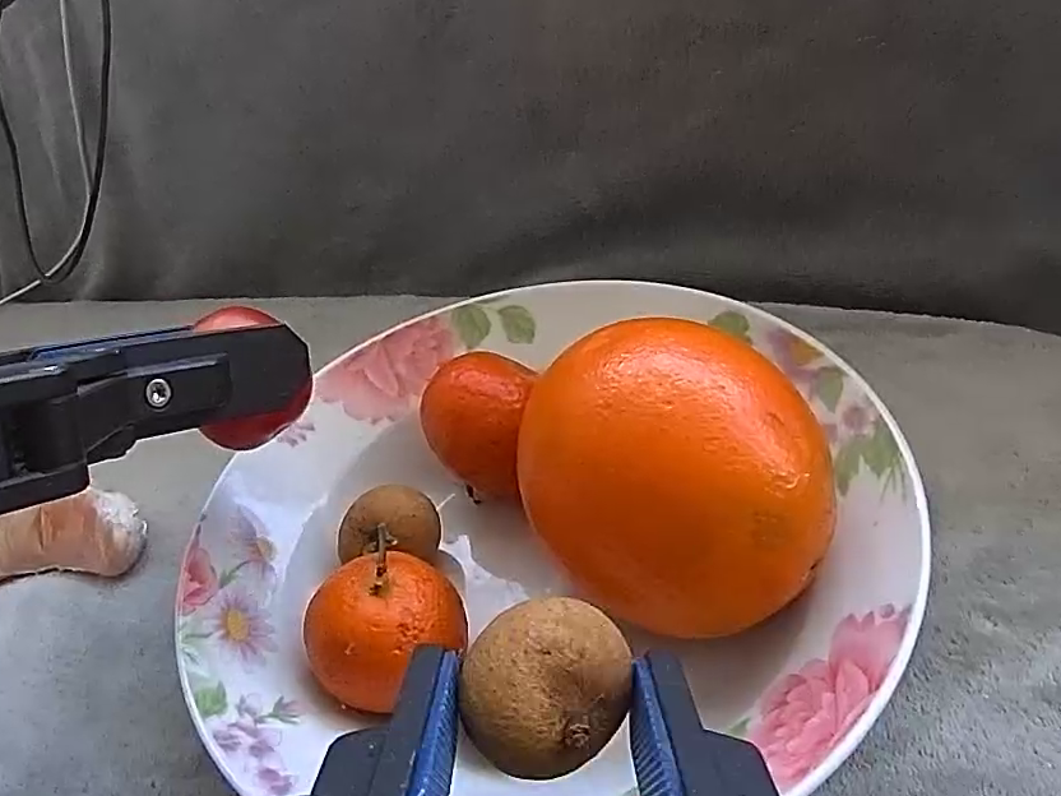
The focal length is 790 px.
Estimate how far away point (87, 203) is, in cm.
35.7
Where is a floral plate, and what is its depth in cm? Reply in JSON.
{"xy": [809, 678], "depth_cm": 14.7}
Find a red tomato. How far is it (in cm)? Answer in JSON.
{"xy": [242, 435], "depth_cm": 16.4}
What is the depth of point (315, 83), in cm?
27.4
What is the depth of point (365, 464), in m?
0.224
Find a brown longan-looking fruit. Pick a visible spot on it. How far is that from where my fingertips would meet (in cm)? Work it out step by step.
Where the fingertips would meet: pixel (539, 689), depth: about 12.9 cm
Brown longan-looking fruit: pixel (546, 678), depth: about 11.2 cm
Ahead = object depth - fingertip depth = 11.2 - 12.9 = -1.7 cm
Right of the fingertips: about 0.1 cm
Down from the fingertips: about -0.7 cm
Straight-line distance = sqrt(ahead^2 + right^2 + down^2) = sqrt((-1.7)^2 + 0.1^2 + (-0.7)^2) = 1.8 cm
